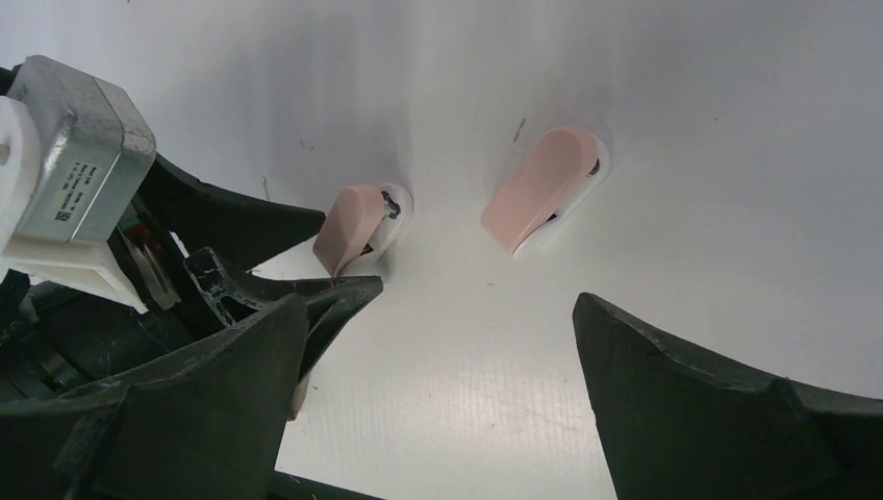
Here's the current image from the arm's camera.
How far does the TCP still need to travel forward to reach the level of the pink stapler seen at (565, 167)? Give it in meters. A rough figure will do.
Roughly 0.06 meters
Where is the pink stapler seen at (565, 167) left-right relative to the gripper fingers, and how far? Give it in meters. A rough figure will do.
Right 0.05 meters
